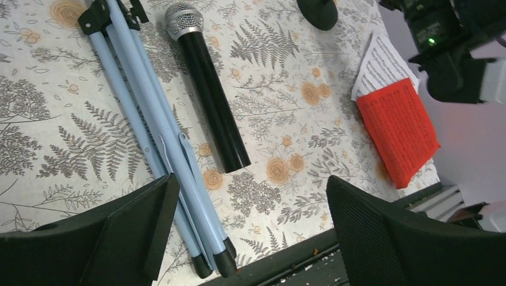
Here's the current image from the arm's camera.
For alignment with the microphone @ (183, 17), the direction of travel is left.
The forward distance from the fingertips along the approach axis to the microphone @ (183, 17) is 0.247 m.
